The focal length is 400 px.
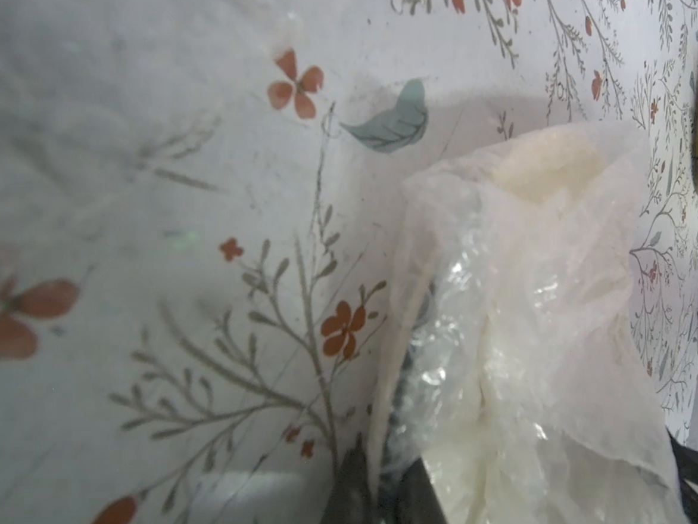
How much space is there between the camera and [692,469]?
17.1 centimetres

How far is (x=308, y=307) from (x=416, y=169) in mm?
42

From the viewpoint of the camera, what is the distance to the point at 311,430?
0.087 metres

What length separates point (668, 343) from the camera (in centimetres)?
32.0

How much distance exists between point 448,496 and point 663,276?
0.276 m

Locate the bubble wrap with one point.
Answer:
(517, 321)

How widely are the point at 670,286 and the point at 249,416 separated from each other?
1.170 feet

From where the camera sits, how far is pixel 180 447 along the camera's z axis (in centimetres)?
7.1

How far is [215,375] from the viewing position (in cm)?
7.3

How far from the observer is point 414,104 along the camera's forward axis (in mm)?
93

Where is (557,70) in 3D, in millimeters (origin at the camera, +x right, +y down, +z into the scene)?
(77, -66, 136)

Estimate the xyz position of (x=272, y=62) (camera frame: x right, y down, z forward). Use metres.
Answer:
(-0.013, -0.033, 0.071)

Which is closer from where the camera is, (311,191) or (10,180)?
(10,180)

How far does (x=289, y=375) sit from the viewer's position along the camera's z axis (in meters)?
0.081

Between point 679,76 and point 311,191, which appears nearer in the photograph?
point 311,191

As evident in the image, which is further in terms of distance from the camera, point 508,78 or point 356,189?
point 508,78

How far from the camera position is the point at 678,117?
0.253 meters

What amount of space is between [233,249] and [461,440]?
75 mm
